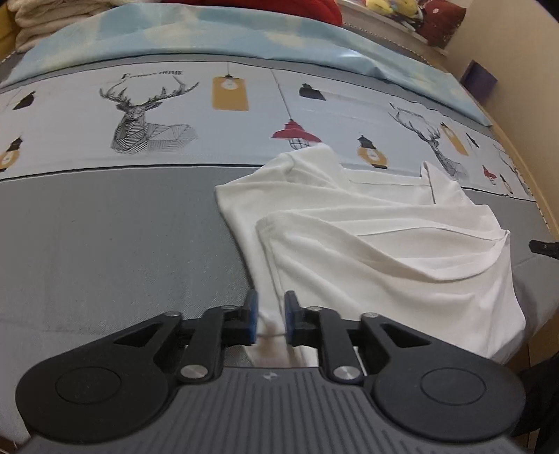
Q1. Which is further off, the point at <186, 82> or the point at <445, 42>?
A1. the point at <445, 42>

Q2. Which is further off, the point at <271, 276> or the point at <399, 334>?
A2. the point at <271, 276>

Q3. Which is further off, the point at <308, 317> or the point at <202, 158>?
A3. the point at <202, 158>

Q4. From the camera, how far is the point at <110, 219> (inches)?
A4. about 9.7 inches

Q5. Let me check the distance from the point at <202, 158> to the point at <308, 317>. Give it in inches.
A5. about 10.7 inches

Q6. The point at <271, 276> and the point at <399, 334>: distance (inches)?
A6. about 6.4 inches

